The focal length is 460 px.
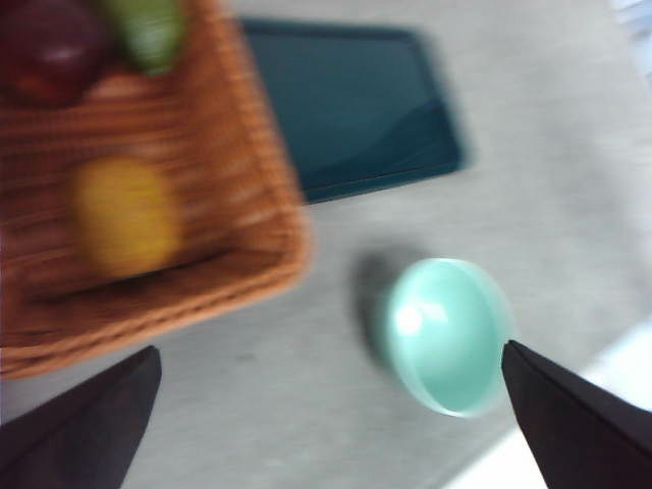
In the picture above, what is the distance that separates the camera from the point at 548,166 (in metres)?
0.580

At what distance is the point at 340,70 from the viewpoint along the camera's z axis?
17.07 inches

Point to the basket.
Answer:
(144,276)

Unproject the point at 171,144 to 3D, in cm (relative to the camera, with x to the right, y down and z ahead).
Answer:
(-11.4, -7.1, 32.8)

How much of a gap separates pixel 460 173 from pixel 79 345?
1.284 ft

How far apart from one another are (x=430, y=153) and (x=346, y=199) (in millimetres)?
120

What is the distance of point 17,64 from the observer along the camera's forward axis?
24.9 cm

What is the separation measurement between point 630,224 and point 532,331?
0.932 ft

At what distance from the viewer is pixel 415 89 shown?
0.481m

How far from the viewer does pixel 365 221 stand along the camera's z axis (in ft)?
1.348

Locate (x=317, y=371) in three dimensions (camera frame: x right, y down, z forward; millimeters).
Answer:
(-13, 97, 354)

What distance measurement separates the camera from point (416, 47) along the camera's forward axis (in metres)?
0.497

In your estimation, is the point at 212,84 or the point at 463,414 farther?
the point at 463,414

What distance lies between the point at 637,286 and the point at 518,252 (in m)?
0.237

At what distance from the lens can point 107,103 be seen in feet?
1.019

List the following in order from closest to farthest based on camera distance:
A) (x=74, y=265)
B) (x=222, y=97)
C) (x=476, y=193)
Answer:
1. (x=74, y=265)
2. (x=222, y=97)
3. (x=476, y=193)

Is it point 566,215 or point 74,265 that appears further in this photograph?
point 566,215

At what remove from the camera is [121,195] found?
0.841 feet
